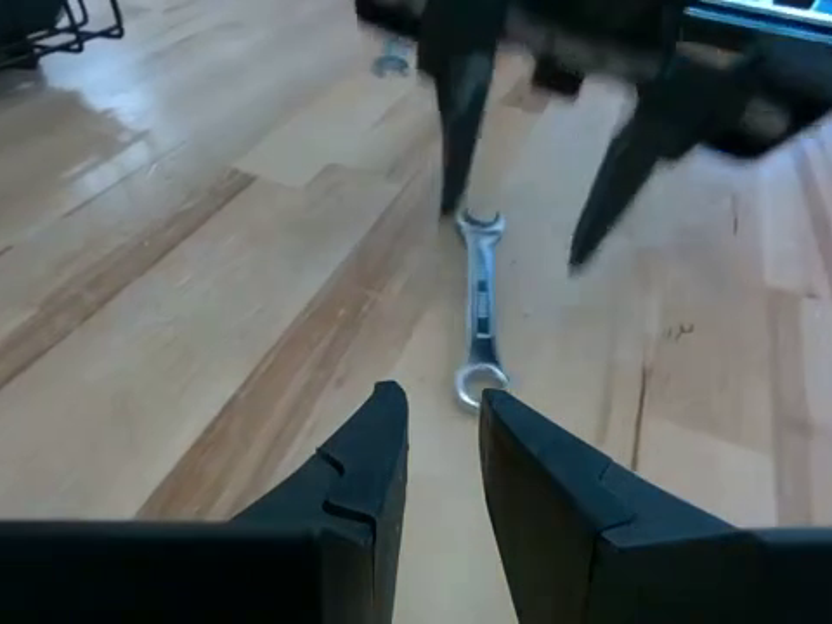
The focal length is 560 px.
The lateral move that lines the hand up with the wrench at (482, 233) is 1.3in to the right.
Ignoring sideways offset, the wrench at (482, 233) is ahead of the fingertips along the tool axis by 6.7in.
